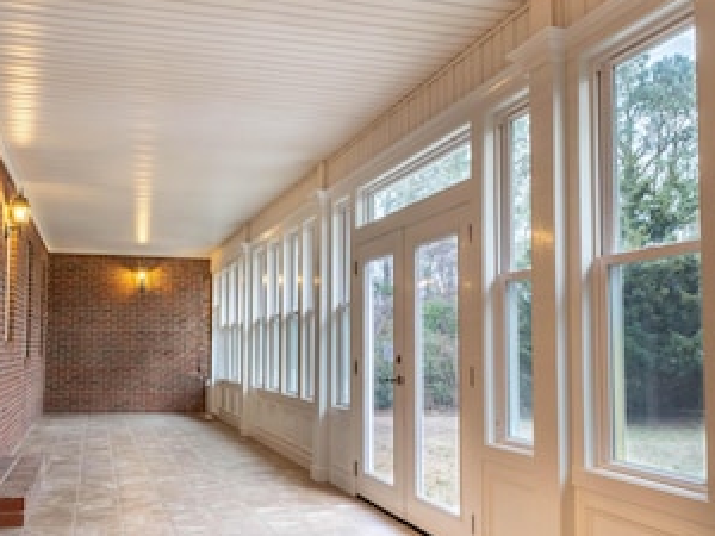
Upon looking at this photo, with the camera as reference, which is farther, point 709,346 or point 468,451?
point 468,451

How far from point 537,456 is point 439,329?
1298 mm

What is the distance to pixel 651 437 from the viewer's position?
9.82 ft

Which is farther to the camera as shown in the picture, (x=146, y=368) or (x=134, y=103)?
(x=146, y=368)

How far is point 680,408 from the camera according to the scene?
285cm

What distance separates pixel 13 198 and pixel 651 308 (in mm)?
5573

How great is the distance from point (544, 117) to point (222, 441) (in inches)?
251

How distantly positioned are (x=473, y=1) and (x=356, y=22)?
574mm

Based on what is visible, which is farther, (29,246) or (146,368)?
(146,368)

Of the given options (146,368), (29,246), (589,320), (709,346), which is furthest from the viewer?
(146,368)

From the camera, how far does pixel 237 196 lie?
7.91 metres

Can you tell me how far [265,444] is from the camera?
8456mm

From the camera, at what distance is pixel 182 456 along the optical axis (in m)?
7.47

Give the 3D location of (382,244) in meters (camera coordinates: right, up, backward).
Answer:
(0.15, 0.16, -5.33)

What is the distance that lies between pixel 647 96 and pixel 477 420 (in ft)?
5.88

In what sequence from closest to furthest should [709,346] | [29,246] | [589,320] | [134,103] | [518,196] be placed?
[709,346], [589,320], [518,196], [134,103], [29,246]

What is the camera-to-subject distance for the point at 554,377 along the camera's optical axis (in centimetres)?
333

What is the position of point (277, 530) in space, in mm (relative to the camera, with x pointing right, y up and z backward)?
(-518, -1673, -4554)

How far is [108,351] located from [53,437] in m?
3.60

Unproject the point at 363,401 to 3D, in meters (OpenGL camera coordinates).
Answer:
(0.03, -1.04, -5.66)

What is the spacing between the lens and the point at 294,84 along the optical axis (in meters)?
4.65

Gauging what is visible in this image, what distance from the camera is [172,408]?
12.3m

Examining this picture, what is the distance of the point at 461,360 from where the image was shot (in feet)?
13.8
